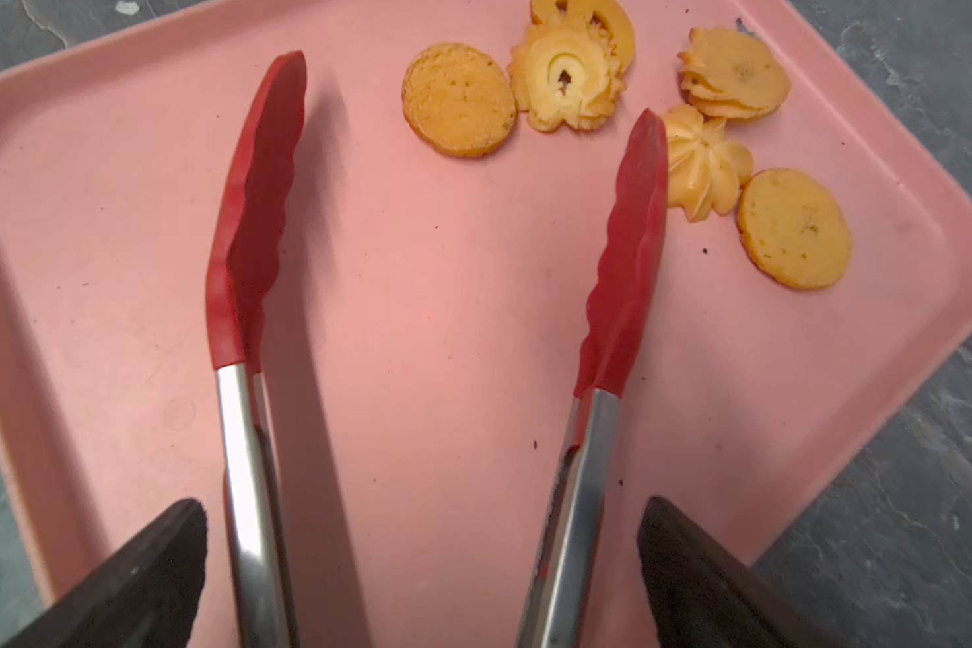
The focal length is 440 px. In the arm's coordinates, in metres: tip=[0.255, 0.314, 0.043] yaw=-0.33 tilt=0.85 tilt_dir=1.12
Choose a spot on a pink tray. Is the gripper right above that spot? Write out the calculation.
Pink tray: pixel (426, 304)
Going straight down, the gripper lands at: (411, 523)
Error right in the image ≈ 0.002 m
Error up in the image ≈ 0.058 m
Image right, in the arm's axes = (cos(yaw), sin(yaw)) = (cos(-0.33), sin(-0.33)) = (0.946, -0.324)
Image up, in the arm's axes = (-sin(yaw), cos(yaw)) = (0.324, 0.946)
Move = error right · image right + error up · image up = 0.002 · (0.946, -0.324) + 0.058 · (0.324, 0.946) = (0.021, 0.054) m
Goal = tip + move = (0.255, 0.314) + (0.021, 0.054) = (0.276, 0.368) m
Distance to move = √(0.021² + 0.054²) = 0.058 m
Lined up (within 0.02 m)? 0.058 ≥ 0.02, so no
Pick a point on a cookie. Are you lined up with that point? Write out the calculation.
Cookie: pixel (796, 235)
Going straight down, the gripper lands at: (411, 523)
Error right in the image ≈ 0.133 m
Error up in the image ≈ 0.086 m
Image right, in the arm's axes = (cos(yaw), sin(yaw)) = (cos(-0.33), sin(-0.33)) = (0.946, -0.324)
Image up, in the arm's axes = (-sin(yaw), cos(yaw)) = (0.324, 0.946)
Move = error right · image right + error up · image up = 0.133 · (0.946, -0.324) + 0.086 · (0.324, 0.946) = (0.154, 0.038) m
Goal = tip + move = (0.255, 0.314) + (0.154, 0.038) = (0.409, 0.352) m
Distance to move = √(0.154² + 0.038²) = 0.159 m
Lined up (within 0.02 m)? 0.159 ≥ 0.02, so no
